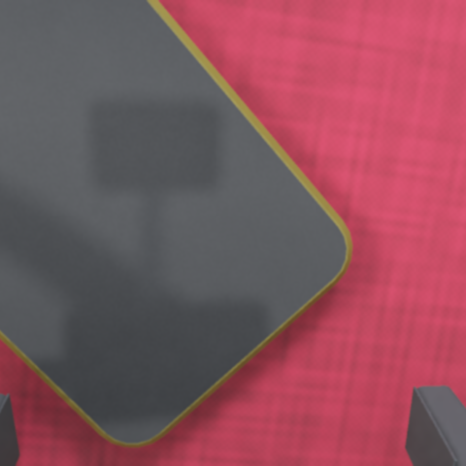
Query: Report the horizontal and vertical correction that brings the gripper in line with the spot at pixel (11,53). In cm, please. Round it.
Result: left 4 and up 8
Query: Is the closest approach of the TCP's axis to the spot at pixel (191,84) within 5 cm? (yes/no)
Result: no
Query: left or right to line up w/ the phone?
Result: left
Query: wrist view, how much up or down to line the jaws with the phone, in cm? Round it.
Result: up 5
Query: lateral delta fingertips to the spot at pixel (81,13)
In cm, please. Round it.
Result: left 3
